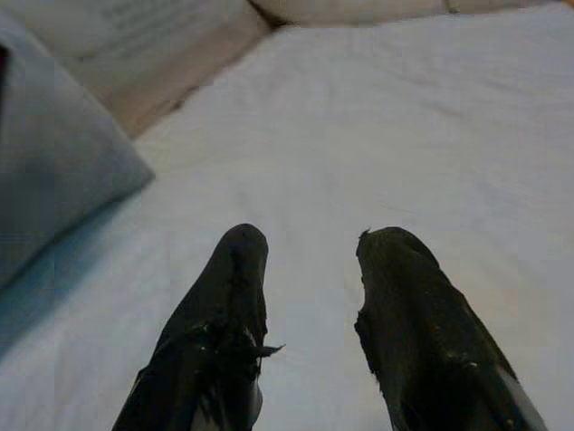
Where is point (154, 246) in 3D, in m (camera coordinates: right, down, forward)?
(-0.120, 0.028, 0.332)

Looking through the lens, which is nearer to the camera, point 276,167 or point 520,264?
point 520,264

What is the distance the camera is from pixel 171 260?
1.032 feet

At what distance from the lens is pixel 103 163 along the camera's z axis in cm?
40.9

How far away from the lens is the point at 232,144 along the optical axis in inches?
19.29

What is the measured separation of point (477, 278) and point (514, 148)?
20.9cm

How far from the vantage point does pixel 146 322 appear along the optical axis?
267 mm

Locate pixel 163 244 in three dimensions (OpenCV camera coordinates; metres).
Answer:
(-0.112, 0.026, 0.334)

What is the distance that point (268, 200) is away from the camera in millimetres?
375

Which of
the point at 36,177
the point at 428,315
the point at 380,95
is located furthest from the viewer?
the point at 380,95

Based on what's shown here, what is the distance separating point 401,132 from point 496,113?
0.128 m

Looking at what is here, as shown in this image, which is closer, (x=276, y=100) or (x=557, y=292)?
(x=557, y=292)

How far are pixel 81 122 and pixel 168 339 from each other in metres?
0.394

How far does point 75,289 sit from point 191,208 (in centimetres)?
12.5

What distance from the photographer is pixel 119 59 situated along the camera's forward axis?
0.620m

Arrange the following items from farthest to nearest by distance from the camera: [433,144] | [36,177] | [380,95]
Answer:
1. [380,95]
2. [433,144]
3. [36,177]

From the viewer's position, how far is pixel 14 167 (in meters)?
0.316

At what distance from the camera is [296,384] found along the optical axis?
0.725 ft

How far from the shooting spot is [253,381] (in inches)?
2.75

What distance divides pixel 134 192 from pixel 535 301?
402mm

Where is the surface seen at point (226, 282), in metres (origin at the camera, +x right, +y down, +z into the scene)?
(-0.012, 0.013, 0.073)

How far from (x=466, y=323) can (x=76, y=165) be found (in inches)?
15.92
